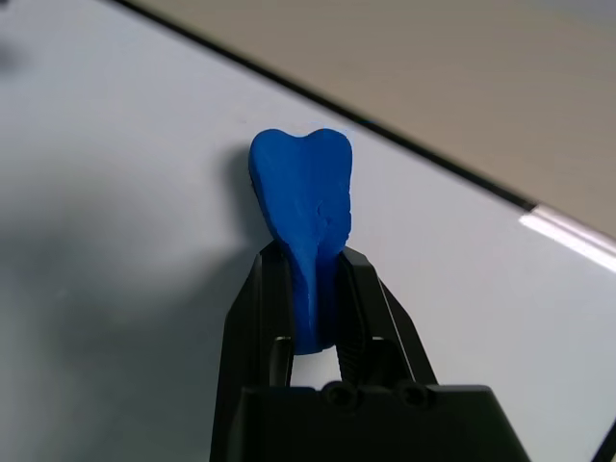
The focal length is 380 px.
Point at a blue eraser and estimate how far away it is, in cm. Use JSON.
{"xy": [300, 175], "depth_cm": 12.6}
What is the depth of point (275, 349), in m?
0.08
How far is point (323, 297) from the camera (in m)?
0.12
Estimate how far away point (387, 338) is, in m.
0.09
